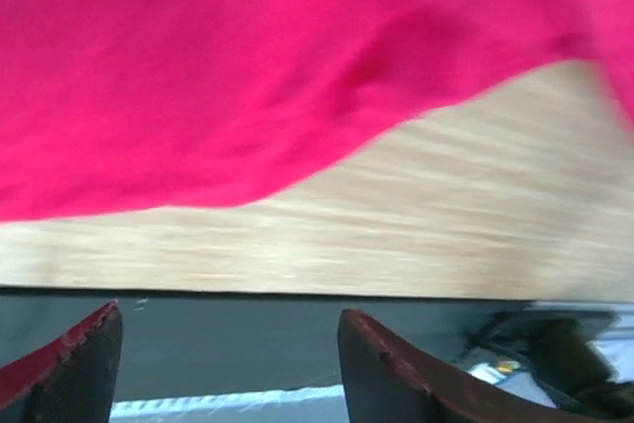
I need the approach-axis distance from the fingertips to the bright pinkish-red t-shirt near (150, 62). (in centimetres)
Around 9 cm forward.
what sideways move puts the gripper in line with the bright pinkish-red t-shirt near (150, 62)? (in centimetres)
Around 3 cm to the left.
